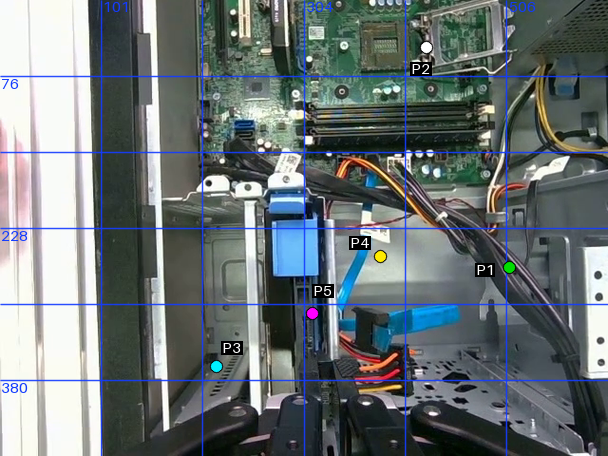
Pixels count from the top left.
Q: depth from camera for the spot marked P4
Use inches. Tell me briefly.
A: Maybe 13.1 inches.
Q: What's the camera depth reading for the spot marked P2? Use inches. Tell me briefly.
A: The depth is 12.2 inches.
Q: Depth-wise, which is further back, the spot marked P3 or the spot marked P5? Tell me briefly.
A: Probably the spot marked P3.
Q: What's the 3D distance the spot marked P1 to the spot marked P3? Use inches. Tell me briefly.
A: I'd say 8.3 inches.
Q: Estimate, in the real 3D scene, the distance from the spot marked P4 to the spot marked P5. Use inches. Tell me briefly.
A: Roughly 6.5 inches in a straight line.
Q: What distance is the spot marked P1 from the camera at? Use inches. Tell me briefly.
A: Roughly 9.1 inches.
